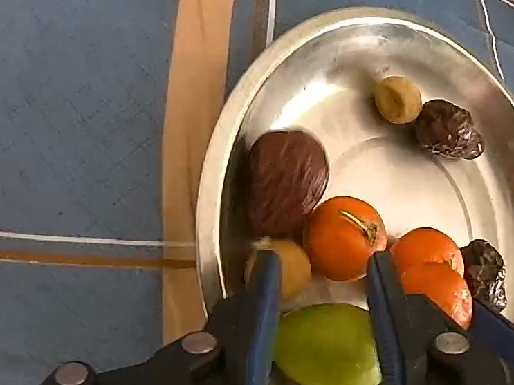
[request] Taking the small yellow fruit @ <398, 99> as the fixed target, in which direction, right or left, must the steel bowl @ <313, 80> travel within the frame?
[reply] Right.
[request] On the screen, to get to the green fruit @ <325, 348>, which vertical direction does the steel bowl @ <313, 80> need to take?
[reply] Down.
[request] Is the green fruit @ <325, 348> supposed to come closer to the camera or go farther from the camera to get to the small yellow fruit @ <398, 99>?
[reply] Farther.
